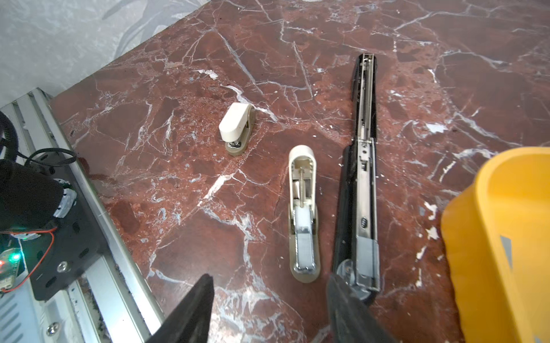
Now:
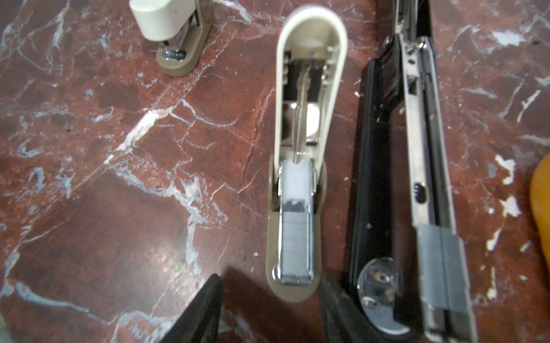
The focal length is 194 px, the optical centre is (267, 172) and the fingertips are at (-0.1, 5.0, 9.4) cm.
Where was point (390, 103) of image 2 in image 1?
[353, 174]
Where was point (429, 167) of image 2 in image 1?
[370, 209]
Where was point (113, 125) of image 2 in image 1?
[201, 184]
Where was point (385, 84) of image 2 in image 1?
[352, 162]
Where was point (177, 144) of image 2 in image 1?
[236, 195]
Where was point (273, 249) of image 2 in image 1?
[293, 254]
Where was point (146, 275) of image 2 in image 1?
[223, 267]
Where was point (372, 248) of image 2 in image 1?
[345, 254]
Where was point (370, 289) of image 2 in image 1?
[344, 274]
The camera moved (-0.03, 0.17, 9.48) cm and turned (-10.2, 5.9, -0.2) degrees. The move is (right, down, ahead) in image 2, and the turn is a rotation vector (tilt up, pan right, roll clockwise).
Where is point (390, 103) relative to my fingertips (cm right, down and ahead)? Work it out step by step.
Same point in image 1: (353, 174)
Lens distortion: small
With the camera's turn undone = (353, 174) rotated by (10.2, -5.9, 0.2) degrees = (331, 140)
Shift in x = 331 - 390 = -59 px
Pixels from centre = 331 - 267 = 64 px
Depth = (focal length * move right - pixels from centre * move ahead) / shift = (194 * (-0.03) - 64 * 9.48) / (-59) = (-5.82 - 606.72) / (-59) = -612.54 / (-59) = 10.4 cm
Right of the camera: about 6.6 cm
Down from the camera: about -3.5 cm
From the fingertips = (right, down, depth) - fingertips = (6.6, -3.5, 10.4) - (-0.1, 5.0, 9.4) = (6.7, -8.5, 1.0) cm
Would the fingertips close on that exact spot? no
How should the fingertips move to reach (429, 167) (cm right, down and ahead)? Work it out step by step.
Same point in image 1: (370, 209)
Lens distortion: small
With the camera's turn undone = (370, 209) rotated by (10.2, -5.9, 0.2) degrees = (344, 173)
Shift in x = 344 - 429 = -85 px
Pixels from centre = 344 - 267 = 77 px
Depth = (focal length * move right - pixels from centre * move ahead) / shift = (194 * (-0.03) - 77 * 9.48) / (-85) = (-5.82 - 729.96) / (-85) = -735.78 / (-85) = 8.7 cm
Right of the camera = (x - centre x) * depth / focal length = (429 - 267) * 8.7 / 194 = 7.3 cm
Down from the camera = (y - centre y) * depth / focal length = (167 - 172) * 8.7 / 194 = -0.2 cm
From the fingertips = (right, down, depth) - fingertips = (7.3, -0.2, 8.7) - (-0.1, 5.0, 9.4) = (7.4, -5.2, -0.7) cm
Would the fingertips close on that exact spot? no
